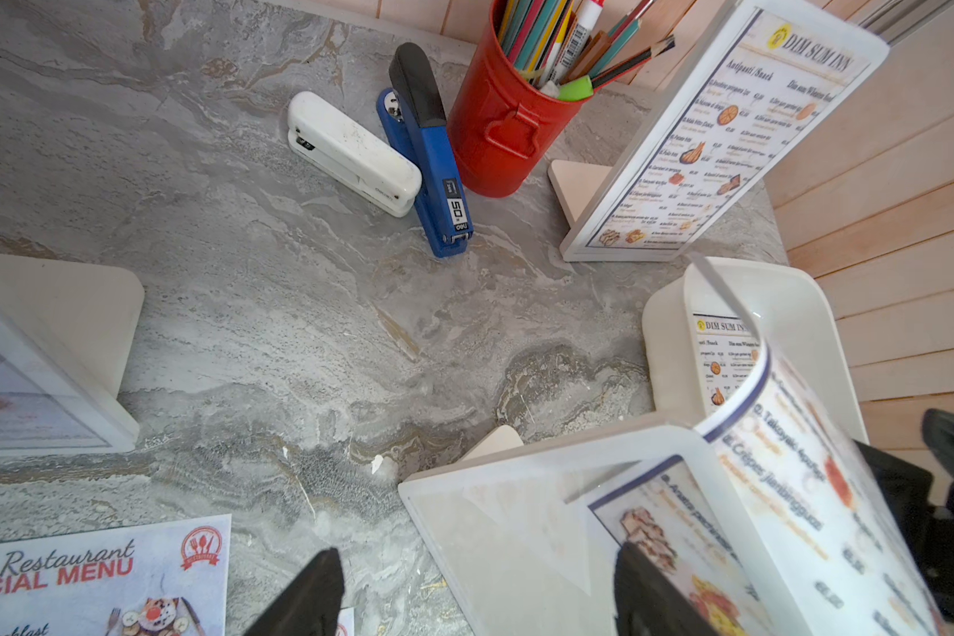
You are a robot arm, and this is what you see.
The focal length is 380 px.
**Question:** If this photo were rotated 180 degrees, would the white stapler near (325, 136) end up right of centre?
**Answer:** yes

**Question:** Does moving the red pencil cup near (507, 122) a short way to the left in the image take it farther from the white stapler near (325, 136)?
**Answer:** no

